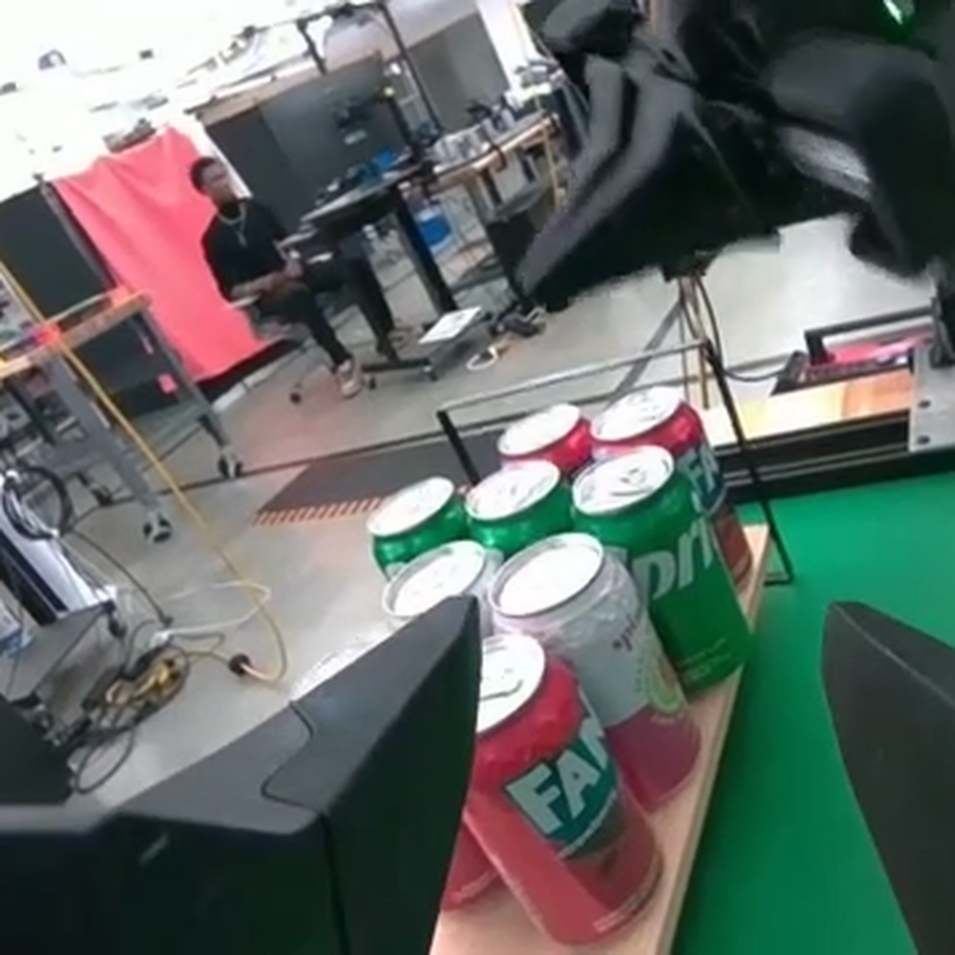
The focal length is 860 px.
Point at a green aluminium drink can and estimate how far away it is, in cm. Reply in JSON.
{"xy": [635, 505], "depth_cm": 39.9}
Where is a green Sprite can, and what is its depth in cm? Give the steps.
Position in the image: (417, 521)
Edge pixels: (371, 546), (460, 499)
Size in the image = sqrt((460 - 371)^2 + (546 - 499)^2) = 101 px
Real size ≈ 5.7 cm
Distance from the camera = focal length * real size / size in the image = 860 * 5.7 / 101 = 48.5 cm
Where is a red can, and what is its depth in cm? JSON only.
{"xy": [553, 818], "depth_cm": 31.3}
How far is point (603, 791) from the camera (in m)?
0.327
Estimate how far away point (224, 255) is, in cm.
429.9
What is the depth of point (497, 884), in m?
0.379
